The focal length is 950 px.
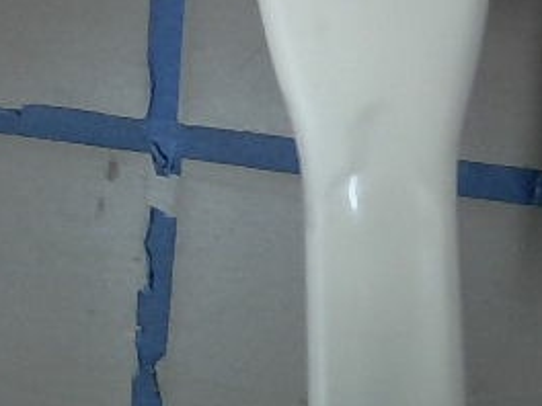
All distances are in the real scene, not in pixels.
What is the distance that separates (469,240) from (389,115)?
129mm

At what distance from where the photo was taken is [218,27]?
26.9 centimetres

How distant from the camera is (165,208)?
0.927 ft

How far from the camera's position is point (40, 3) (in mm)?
278

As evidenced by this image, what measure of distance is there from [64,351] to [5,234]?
0.132 ft

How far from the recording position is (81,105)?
28.2 cm

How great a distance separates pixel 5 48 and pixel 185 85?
0.182ft

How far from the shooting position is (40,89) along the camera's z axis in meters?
0.283

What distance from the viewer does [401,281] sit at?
0.469ft

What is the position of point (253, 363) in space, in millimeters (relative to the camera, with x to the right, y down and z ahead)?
(-5, 48, 287)

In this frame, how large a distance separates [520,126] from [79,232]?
133 millimetres

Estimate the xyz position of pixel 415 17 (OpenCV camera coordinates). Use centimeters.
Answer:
(2.2, -2.8, 14.4)

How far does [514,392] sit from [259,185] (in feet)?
0.309

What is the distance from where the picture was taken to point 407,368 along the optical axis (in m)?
0.141

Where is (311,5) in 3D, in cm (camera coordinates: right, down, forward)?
(0.6, -3.1, 14.7)

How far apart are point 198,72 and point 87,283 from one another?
2.90 inches

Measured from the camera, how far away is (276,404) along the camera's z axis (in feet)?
0.944

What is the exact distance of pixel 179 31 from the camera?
271 mm
